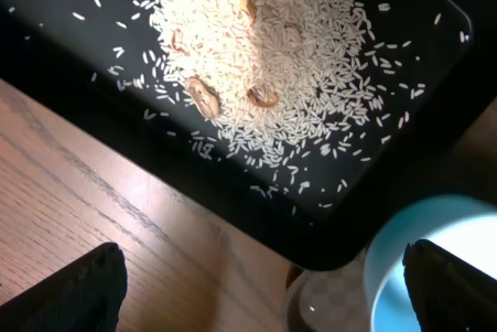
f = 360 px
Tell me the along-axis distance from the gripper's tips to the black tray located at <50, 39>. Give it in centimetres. 14.1
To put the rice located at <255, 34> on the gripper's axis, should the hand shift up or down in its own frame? up
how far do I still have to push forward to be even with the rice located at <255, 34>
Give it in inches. 5.6
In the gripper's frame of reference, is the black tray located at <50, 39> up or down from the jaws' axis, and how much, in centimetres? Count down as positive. -3.0
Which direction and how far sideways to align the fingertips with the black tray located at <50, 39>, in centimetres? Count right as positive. -12.5
